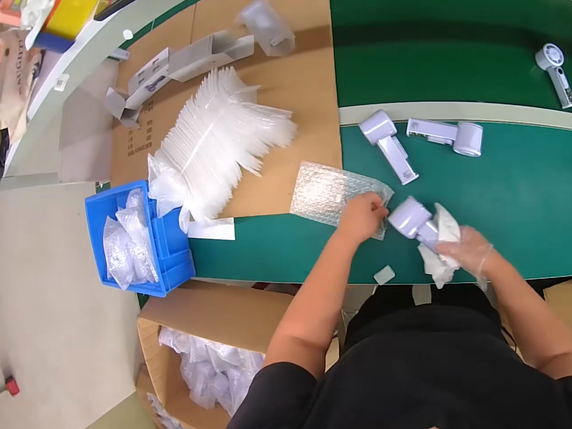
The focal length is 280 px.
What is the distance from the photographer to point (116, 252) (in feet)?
2.070

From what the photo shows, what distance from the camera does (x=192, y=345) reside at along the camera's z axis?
0.764 meters

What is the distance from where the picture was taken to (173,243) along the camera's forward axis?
2.230 feet

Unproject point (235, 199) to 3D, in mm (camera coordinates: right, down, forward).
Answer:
(-124, -38, 676)

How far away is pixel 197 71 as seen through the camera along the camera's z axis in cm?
66.0

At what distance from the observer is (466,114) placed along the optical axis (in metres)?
0.440

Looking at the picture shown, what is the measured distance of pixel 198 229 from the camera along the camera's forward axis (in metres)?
0.750

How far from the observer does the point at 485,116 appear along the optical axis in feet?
1.395

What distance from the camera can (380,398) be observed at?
0.655ft

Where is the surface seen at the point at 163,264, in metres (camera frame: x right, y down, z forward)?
(-0.318, 0.117, 0.647)

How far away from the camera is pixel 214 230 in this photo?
2.359 feet
